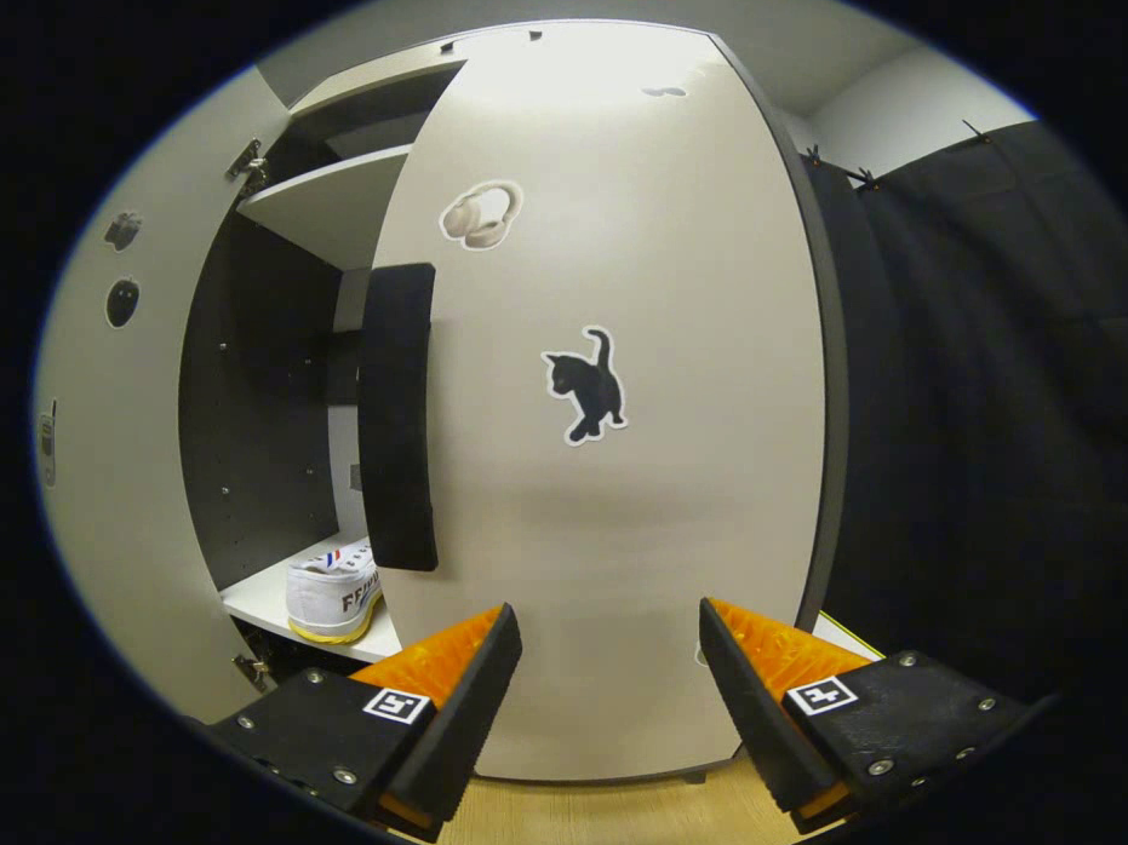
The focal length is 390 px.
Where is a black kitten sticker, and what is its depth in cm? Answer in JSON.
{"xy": [584, 380], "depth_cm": 17.7}
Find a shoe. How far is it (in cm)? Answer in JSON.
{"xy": [332, 580], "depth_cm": 19.7}
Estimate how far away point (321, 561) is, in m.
0.241
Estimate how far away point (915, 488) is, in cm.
66.0
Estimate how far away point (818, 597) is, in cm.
19.4
